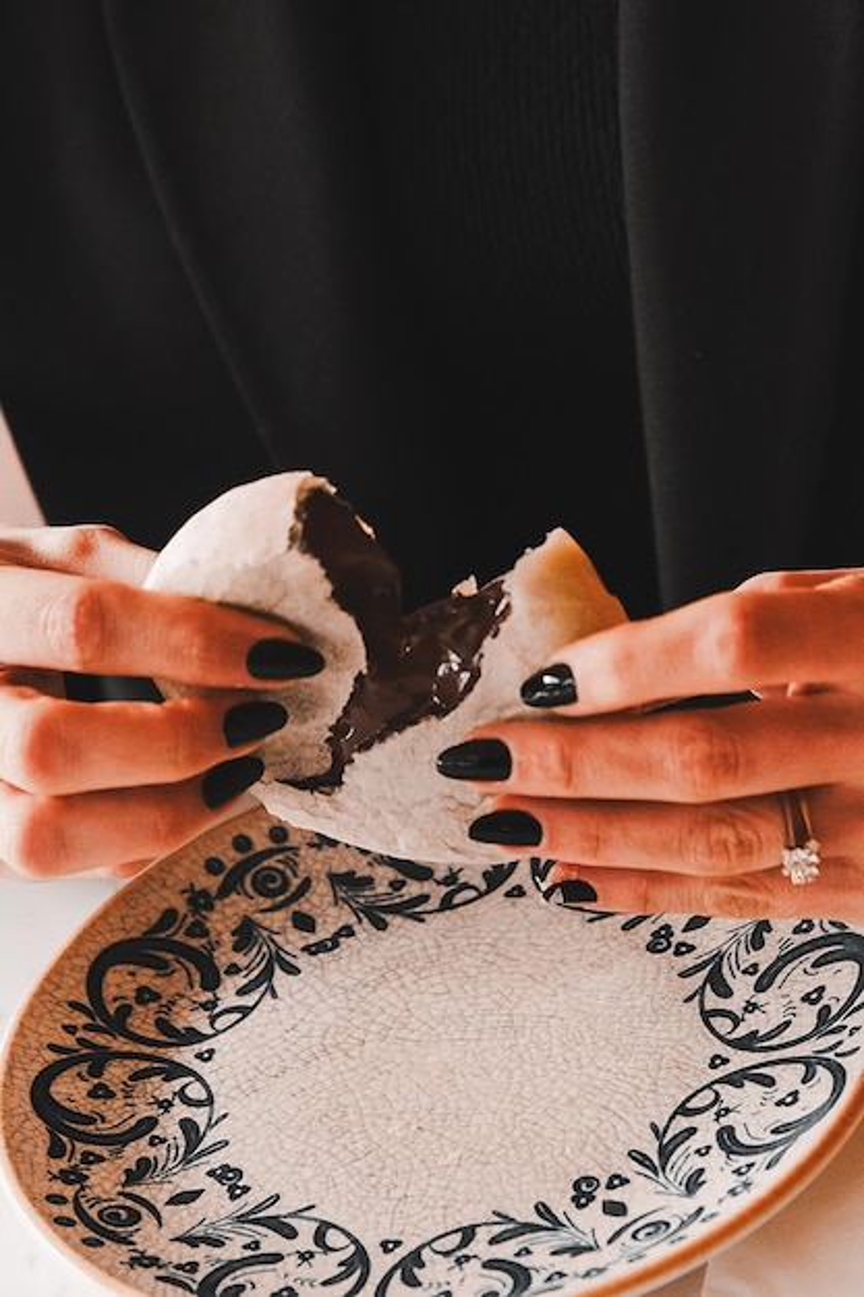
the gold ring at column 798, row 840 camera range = 17.0 in
